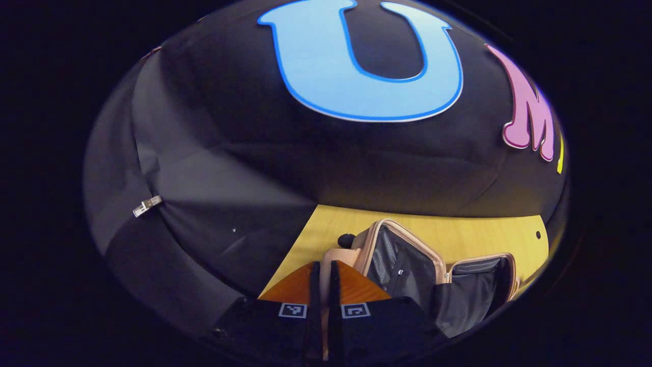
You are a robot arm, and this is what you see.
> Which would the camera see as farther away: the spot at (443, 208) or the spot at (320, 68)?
spot at (443, 208)
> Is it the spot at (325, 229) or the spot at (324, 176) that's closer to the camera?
spot at (324, 176)
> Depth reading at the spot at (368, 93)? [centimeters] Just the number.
19
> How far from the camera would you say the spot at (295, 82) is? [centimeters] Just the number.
20
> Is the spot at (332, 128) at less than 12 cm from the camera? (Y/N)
N
